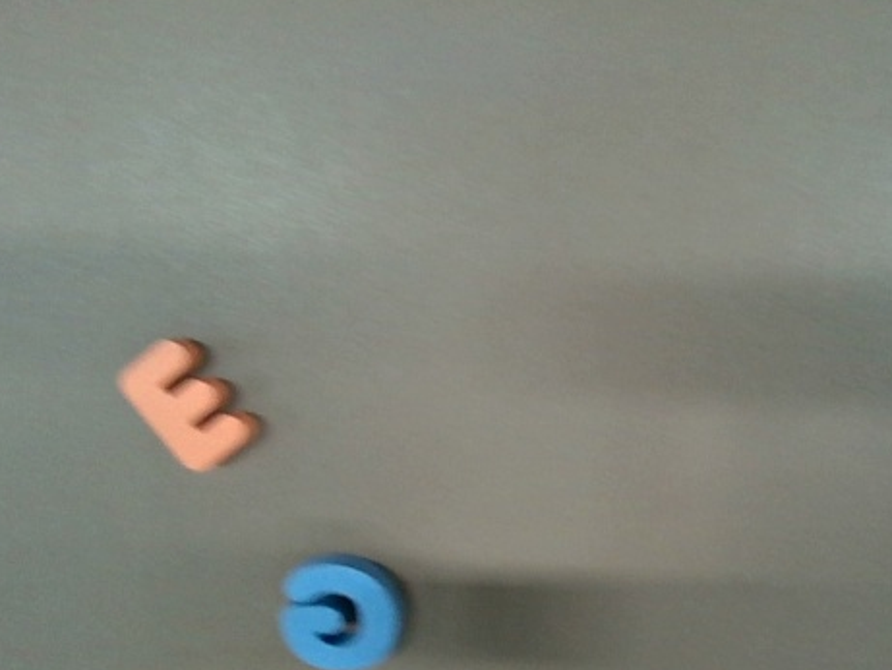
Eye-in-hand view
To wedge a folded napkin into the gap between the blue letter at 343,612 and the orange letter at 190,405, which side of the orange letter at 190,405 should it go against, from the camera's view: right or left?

right

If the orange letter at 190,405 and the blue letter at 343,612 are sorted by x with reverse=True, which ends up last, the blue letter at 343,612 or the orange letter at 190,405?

the orange letter

